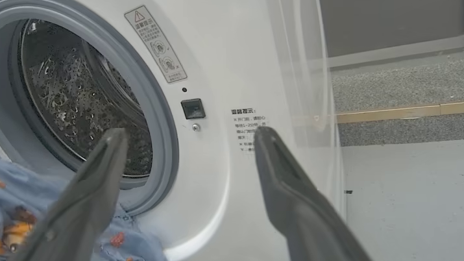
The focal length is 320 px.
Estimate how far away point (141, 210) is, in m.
0.452
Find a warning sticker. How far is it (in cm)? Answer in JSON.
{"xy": [139, 15], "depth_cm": 31.5}
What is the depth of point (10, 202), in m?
0.318
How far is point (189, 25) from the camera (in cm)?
28.1
